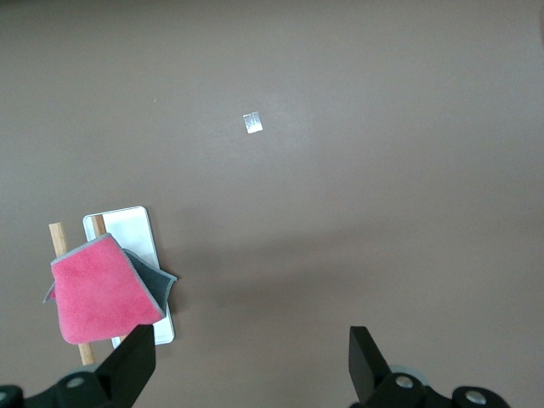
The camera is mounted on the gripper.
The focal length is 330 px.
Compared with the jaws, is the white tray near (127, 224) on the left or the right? left
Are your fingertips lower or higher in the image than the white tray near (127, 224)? lower
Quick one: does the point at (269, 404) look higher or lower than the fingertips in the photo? lower
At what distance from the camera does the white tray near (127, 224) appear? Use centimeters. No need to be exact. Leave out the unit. 55
